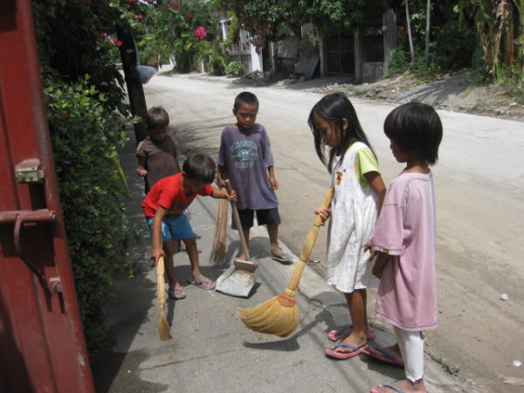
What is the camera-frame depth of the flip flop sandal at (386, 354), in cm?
274.8
